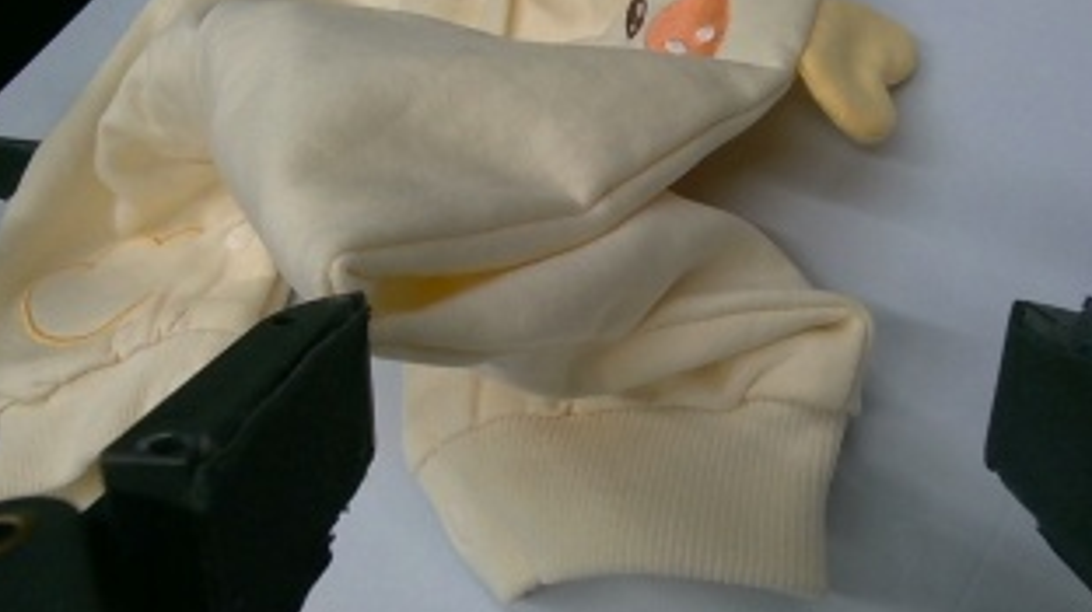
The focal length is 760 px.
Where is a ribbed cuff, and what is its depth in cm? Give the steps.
Position in the image: (652, 501)
Opposite edges: (436, 506), (825, 497)
Size in the image = sqrt((825 - 436)**2 + (506 - 497)**2) = 389 px
Real size ~ 7.9 cm
Distance = focal length * real size / size in the image = 760 * 7.9 / 389 = 15.4 cm
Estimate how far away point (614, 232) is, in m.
0.14
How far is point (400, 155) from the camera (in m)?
0.13
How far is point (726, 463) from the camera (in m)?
0.14
